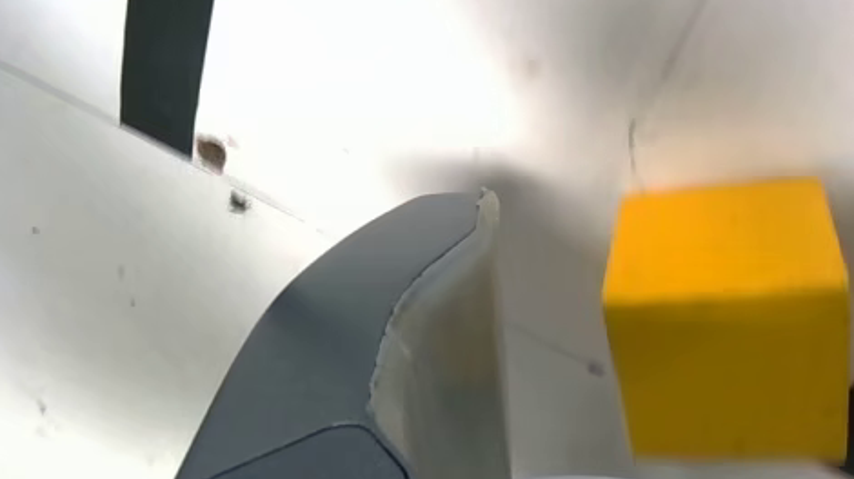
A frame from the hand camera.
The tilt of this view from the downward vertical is 37 degrees.
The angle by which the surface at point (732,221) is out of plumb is 1 degree.
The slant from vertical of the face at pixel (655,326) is 86 degrees.
